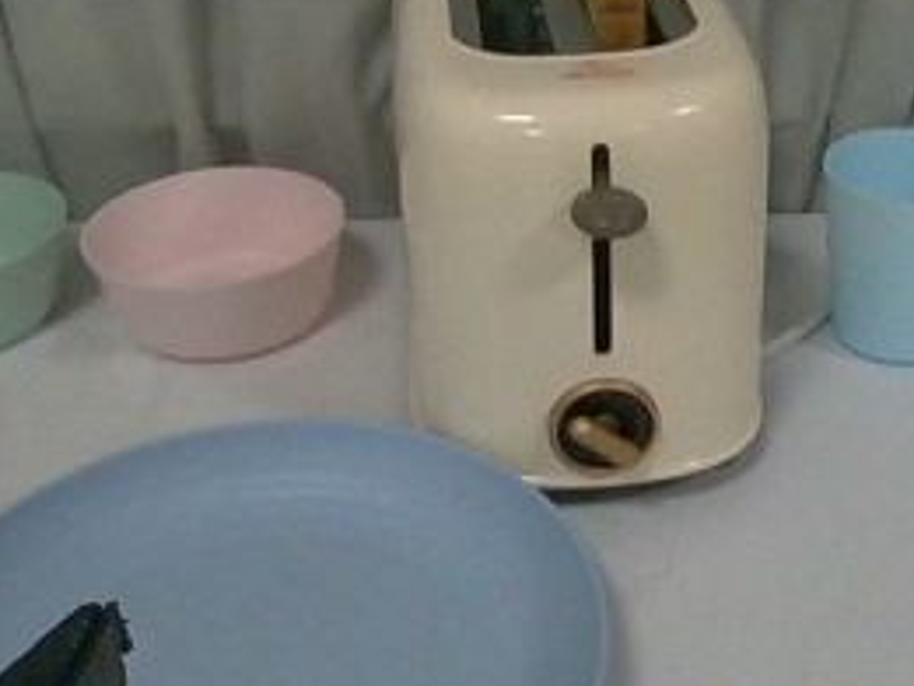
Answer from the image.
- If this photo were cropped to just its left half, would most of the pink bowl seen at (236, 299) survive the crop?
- yes
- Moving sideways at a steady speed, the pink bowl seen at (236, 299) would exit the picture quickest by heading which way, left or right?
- left
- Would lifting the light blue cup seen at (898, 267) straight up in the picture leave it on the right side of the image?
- yes
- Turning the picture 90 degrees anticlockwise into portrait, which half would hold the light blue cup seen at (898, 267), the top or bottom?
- top
